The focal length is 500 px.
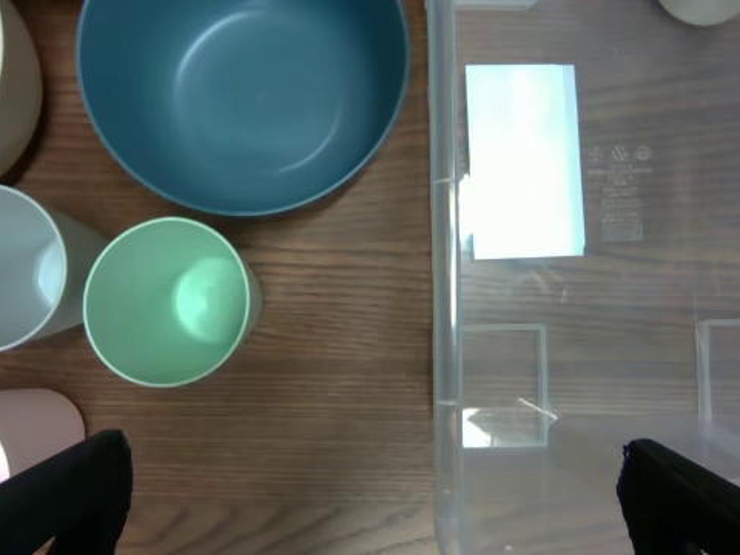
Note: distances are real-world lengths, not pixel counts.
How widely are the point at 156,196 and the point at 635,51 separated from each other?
0.321 metres

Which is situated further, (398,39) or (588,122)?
(588,122)

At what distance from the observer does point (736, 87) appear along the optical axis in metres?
0.320

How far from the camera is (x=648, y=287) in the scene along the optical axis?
31.4cm

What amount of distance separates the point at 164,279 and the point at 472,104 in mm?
216

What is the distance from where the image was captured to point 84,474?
0.081 metres

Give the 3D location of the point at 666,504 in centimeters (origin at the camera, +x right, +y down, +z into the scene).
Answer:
(4.8, 3.7, 8.0)

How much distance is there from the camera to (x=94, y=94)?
0.844 feet

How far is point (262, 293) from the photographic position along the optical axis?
314mm

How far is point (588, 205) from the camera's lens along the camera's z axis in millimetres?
314

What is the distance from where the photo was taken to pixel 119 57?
0.904 feet

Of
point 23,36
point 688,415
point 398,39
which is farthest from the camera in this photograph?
point 688,415

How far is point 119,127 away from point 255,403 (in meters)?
0.175

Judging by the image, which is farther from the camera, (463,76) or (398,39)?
(463,76)

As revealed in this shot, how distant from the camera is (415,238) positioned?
0.316 metres

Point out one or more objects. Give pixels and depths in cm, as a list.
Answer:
- blue bowl (247,93): 31.7 cm
- green cup (170,301): 30.3 cm

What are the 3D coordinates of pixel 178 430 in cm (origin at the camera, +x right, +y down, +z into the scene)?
(-11.9, 9.5, 31.1)

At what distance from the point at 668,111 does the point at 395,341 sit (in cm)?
23.1
